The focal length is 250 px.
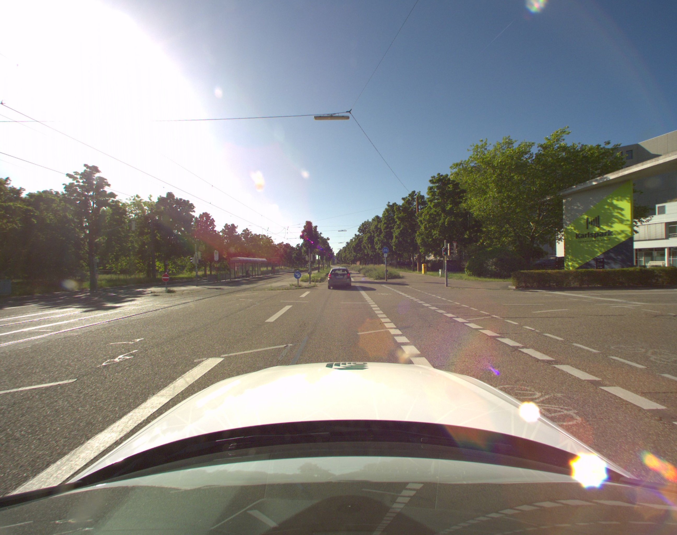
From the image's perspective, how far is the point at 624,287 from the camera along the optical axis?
15.3 m

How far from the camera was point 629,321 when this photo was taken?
6629 mm

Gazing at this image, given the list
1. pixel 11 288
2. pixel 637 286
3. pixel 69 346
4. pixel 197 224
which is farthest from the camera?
pixel 197 224

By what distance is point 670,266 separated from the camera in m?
15.5

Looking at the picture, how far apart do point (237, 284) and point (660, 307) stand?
26.9 metres

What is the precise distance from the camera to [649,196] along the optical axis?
211 ft

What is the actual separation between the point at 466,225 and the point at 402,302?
59.2 ft

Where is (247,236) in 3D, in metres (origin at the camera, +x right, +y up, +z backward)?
(-28.36, 8.53, -74.97)

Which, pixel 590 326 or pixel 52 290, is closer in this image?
pixel 590 326

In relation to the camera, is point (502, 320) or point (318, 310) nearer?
point (502, 320)

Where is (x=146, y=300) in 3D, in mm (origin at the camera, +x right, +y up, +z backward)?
(-10737, -1830, -13833)

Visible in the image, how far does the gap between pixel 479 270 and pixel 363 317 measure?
2097 centimetres

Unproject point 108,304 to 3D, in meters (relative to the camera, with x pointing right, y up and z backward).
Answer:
(-11.50, -1.86, -12.38)

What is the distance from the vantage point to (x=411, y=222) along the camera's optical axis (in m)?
41.3

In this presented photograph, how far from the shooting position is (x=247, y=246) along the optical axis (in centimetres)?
7617

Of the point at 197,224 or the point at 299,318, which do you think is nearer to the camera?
the point at 299,318

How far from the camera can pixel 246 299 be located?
42.0ft

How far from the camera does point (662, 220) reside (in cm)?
3801

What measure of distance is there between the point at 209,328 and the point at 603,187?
31.2 m

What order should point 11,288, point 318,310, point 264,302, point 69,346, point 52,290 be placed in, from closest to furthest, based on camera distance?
point 69,346 → point 318,310 → point 264,302 → point 11,288 → point 52,290

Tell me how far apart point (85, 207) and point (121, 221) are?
313cm

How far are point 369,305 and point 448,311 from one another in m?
2.90

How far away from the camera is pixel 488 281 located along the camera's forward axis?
20.1 metres
